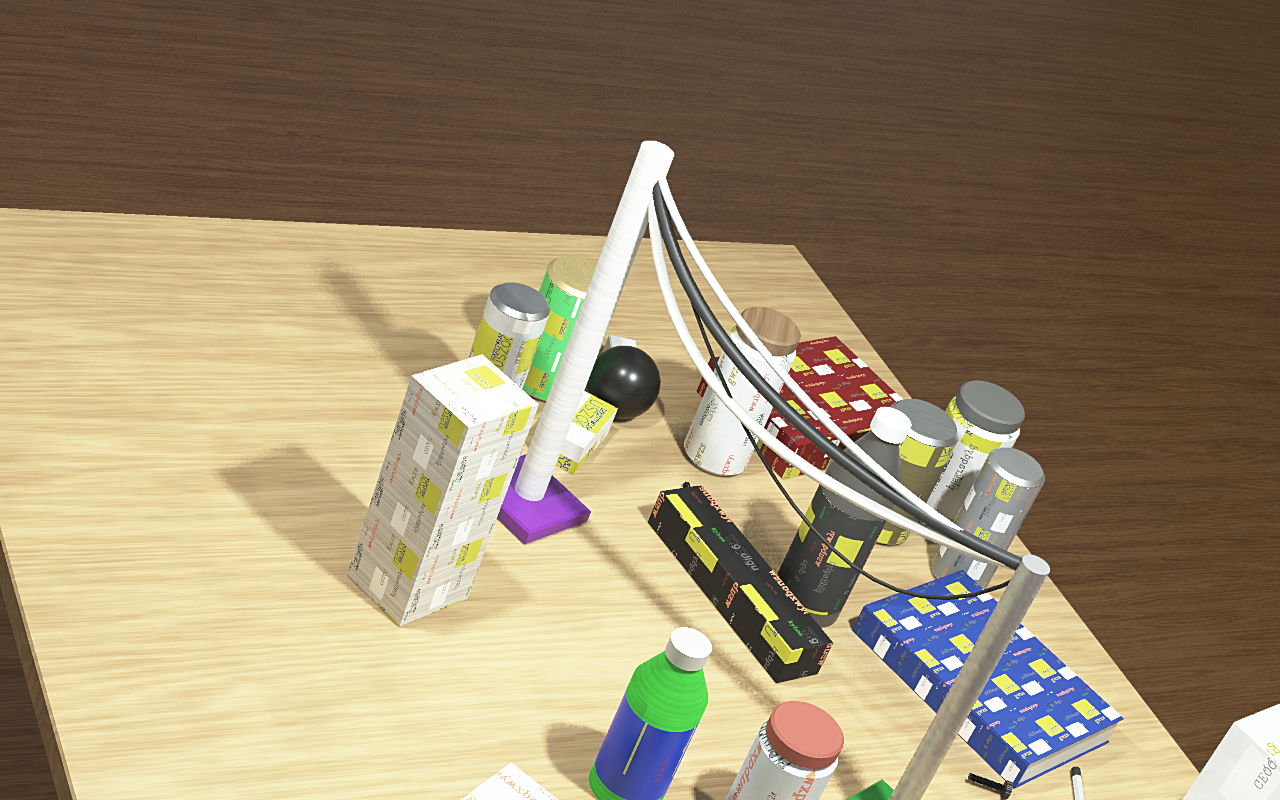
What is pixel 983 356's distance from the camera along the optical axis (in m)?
3.761

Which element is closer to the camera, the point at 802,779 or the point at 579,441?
the point at 802,779

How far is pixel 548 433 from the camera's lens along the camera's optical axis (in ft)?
5.654

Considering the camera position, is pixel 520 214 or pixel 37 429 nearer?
pixel 37 429

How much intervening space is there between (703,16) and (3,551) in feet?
10.620

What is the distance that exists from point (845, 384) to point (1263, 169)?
319.2 centimetres

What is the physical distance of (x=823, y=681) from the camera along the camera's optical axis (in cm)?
171.9

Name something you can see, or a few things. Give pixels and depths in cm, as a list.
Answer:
- ball [625,380]: 188.3 cm
- jar [713,422]: 187.4 cm

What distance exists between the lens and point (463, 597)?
1.651 metres

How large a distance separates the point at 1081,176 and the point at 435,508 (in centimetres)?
323.9

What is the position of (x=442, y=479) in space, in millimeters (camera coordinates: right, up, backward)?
(-143, -58, -1533)

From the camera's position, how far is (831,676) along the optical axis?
1.727 m

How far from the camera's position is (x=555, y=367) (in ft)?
6.184

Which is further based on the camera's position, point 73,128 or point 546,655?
point 73,128

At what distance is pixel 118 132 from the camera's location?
3.430 metres

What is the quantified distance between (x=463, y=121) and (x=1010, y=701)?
7.630 ft

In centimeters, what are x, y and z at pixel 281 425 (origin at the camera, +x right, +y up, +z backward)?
(-29.8, -2.1, -176.0)

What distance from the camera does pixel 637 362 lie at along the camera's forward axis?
189.1 centimetres
